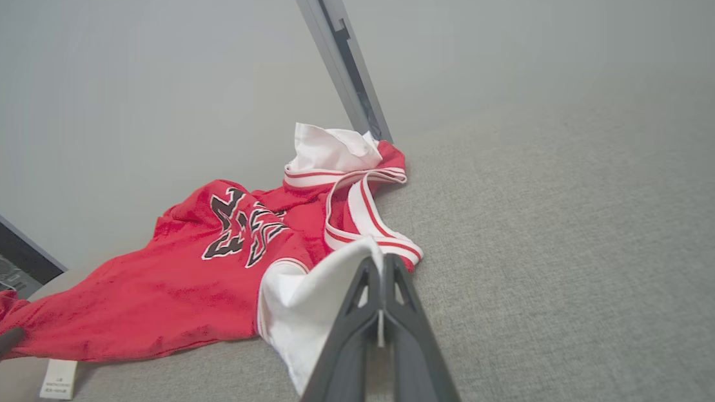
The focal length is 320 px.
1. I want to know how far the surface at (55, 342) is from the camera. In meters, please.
0.257
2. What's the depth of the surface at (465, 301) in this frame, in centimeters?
17.3
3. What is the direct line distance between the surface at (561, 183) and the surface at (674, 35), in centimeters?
62.8
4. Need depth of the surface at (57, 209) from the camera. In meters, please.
0.847
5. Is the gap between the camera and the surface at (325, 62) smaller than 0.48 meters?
No
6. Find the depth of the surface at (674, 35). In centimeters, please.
56.2
